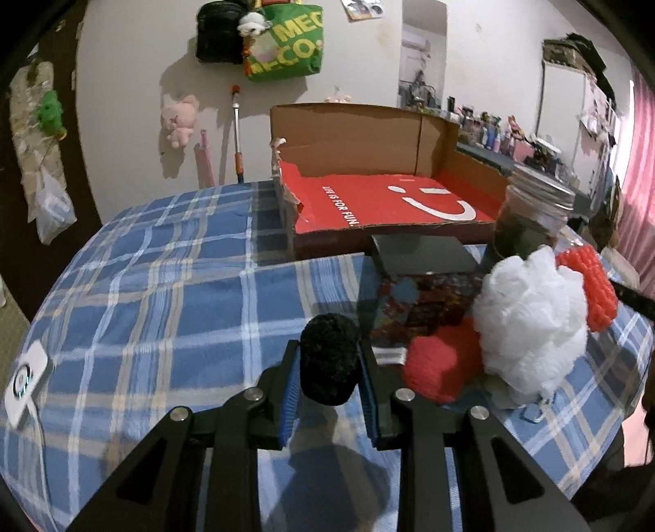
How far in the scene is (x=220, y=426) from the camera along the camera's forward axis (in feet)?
0.19

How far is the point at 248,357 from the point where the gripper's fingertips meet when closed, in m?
0.06

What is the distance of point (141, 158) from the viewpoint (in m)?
0.90

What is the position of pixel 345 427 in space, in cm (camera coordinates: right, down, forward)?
(0.9, 7.9, 12.2)

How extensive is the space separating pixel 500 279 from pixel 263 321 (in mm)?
157

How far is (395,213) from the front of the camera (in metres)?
0.32

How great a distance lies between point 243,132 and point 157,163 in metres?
0.48

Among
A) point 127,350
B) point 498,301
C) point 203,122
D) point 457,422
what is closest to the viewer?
point 457,422

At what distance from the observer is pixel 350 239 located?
217 millimetres

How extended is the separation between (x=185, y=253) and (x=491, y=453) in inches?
11.47

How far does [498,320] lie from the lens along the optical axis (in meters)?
0.10

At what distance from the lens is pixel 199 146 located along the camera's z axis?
38.49 inches

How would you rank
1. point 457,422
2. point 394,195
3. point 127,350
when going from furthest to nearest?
point 394,195, point 127,350, point 457,422

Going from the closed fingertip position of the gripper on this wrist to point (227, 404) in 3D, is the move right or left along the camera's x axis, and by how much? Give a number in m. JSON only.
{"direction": "left", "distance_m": 0.032}

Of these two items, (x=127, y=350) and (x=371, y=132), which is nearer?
(x=127, y=350)

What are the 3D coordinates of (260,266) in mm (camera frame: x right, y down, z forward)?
(-64, -16, 228)

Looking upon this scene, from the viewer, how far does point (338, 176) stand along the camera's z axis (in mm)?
431

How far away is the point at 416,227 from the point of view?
0.728 ft

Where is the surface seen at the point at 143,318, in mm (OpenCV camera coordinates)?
(-158, 29, 171)

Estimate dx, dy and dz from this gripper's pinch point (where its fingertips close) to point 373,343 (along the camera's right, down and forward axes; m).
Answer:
(0.030, 0.004, 0.030)

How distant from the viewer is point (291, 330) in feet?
0.57

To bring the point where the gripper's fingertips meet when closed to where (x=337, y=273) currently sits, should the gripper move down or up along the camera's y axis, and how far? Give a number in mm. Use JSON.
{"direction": "up", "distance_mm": 44}

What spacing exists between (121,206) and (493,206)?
1.63 m

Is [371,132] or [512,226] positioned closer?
[512,226]

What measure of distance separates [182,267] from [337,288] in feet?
0.50

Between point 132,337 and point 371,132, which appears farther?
point 371,132

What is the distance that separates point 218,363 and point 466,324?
0.17 m
